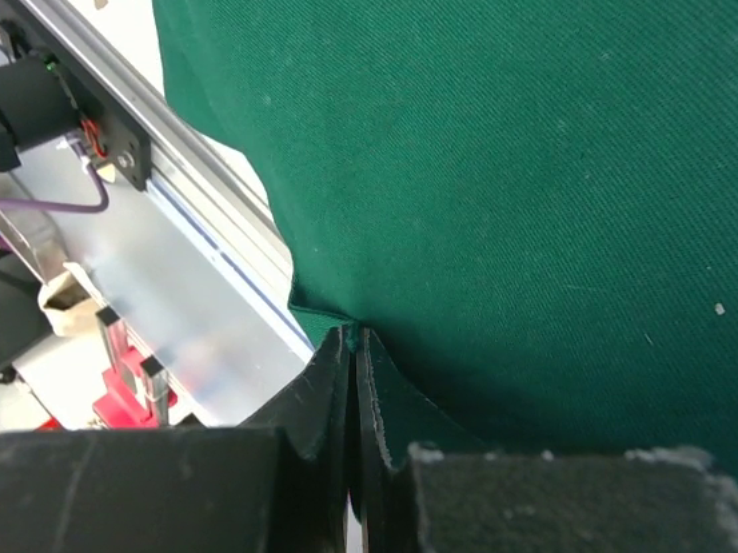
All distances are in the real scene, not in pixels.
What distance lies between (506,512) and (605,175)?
8.2cm

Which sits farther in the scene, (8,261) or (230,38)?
(8,261)

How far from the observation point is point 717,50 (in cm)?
7.9

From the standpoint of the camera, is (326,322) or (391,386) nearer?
(391,386)

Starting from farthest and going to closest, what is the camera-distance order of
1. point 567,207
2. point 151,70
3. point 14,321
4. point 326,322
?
point 14,321
point 151,70
point 326,322
point 567,207

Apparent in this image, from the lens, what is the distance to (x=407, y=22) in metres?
0.105

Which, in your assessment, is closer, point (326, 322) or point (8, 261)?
point (326, 322)

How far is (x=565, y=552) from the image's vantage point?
30mm

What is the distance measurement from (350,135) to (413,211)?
2.4 cm

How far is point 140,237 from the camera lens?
0.537 meters

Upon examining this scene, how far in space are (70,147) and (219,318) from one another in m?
0.229

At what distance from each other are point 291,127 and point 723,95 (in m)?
0.093

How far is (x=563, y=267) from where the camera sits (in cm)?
11.2

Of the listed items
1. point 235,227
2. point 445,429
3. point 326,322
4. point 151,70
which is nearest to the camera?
point 445,429

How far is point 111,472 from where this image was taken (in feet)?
0.105

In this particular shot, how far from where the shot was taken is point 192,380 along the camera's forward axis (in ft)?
2.422

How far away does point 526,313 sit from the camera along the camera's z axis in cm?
12.3

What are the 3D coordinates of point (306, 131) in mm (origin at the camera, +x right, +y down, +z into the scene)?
(-16, -37, 133)

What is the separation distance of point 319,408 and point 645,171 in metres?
0.071

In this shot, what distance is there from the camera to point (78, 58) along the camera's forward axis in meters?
0.398

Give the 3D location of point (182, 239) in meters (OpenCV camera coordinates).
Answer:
(-0.167, -0.033, 0.464)

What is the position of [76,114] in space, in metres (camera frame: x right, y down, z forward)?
(-0.237, -0.131, 0.416)

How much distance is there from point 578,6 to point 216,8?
0.288 feet
